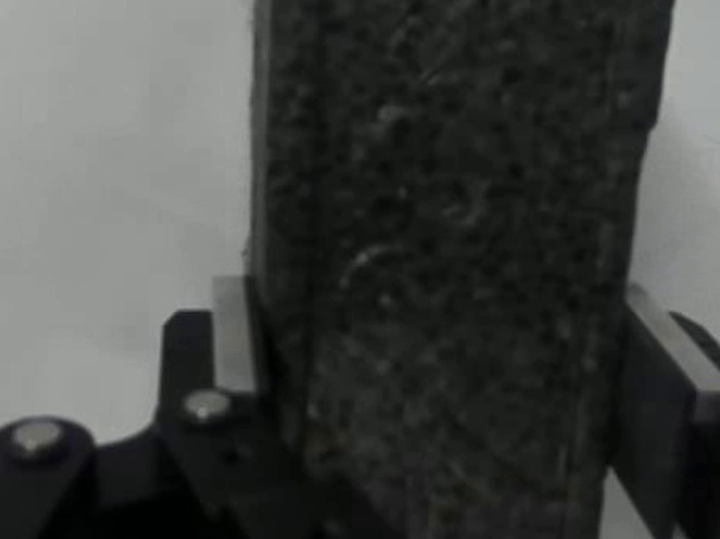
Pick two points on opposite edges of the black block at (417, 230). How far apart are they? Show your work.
Actual span ≈ 5.0 cm
Edges: (251, 211), (628, 256)
Span in pixels = √((628 − 251)² + (256 − 211)²) = 380 px
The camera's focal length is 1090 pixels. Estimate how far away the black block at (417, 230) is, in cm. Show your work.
Distance from the camera = focal length × actual span / span in pixels = 1090 × 5.0 / 380 = 14.3 cm
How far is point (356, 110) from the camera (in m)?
0.136
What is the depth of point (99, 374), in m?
0.192
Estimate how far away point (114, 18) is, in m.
0.178
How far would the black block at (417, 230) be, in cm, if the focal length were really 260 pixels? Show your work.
Distance from the camera = focal length × actual span / span in pixels = 260 × 5.0 / 380 = 3.4 cm
